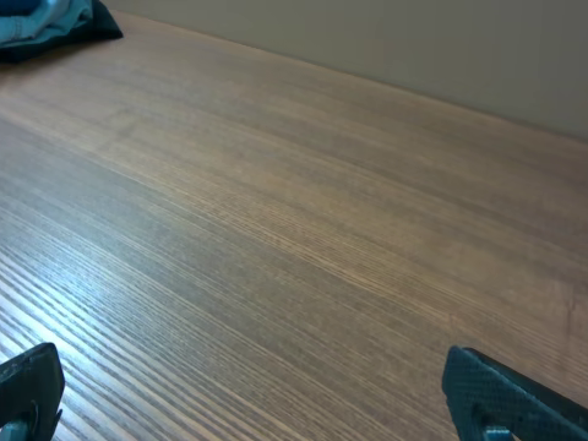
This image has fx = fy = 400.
> what depth is the spot at pixel (342, 239) at
Answer in cm. Tell me briefly.
Looks like 34.0cm.
> which is deeper the spot at pixel (513, 314) or the spot at pixel (105, 115)
Tell me briefly.
The spot at pixel (105, 115) is more distant.
> Which is at less depth: the spot at pixel (174, 292) or the spot at pixel (518, 188)? Tell me briefly.
The spot at pixel (174, 292) is nearer.
> Estimate the distance between the camera and the spot at pixel (33, 338). Answer in cm. Tell me briefly.
Somewhere near 23.8cm.
